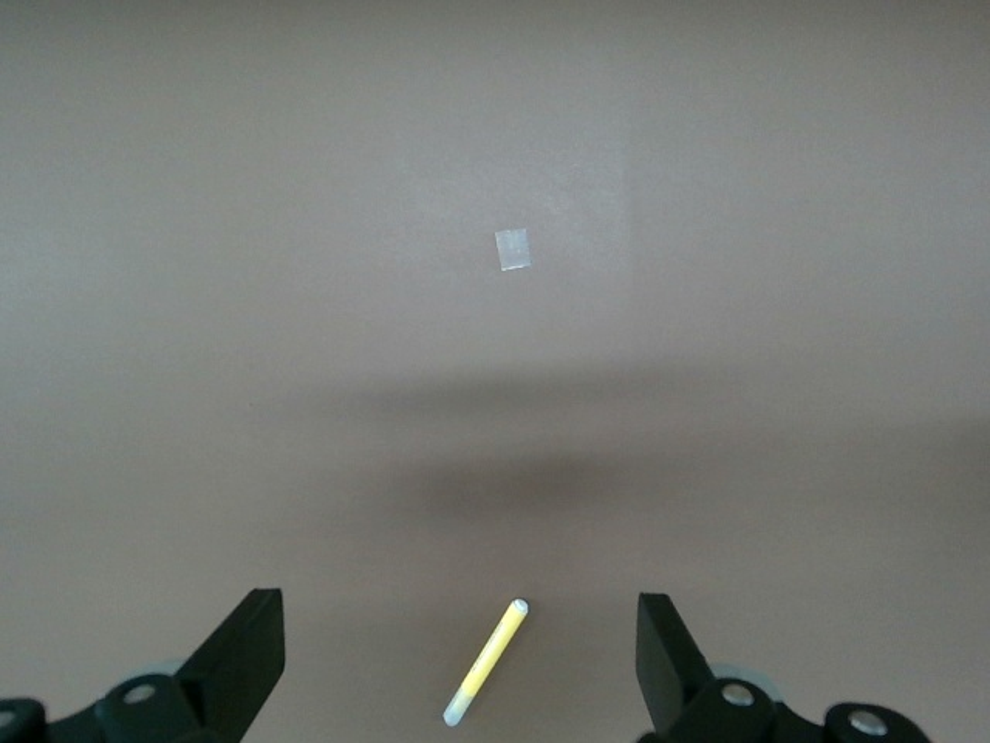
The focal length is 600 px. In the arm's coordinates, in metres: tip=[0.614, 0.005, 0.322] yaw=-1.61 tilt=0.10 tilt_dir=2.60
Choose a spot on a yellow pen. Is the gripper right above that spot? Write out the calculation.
Yellow pen: at (517, 610)
Where the gripper would land: (507, 383)
Offset right in the image: about 0.007 m
Offset up in the image: about -0.194 m
Image right, in the arm's axes = (cos(yaw), sin(yaw)) = (cos(-1.61), sin(-1.61)) = (-0.039, -0.999)
Image up, in the arm's axes = (-sin(yaw), cos(yaw)) = (0.999, -0.039)
Move = offset right * image right + offset up * image up = 0.007 * (-0.039, -0.999) + (-0.194) * (0.999, -0.039) = (-0.194, 0.001) m
Goal = tip + move = (0.614, 0.005) + (-0.194, 0.001) = (0.420, 0.006) m
Distance to move = sqrt((-0.194)^2 + 0.001^2) = 0.194 m
Lined up (within 0.02 m)? 0.194 >= 0.02, so no
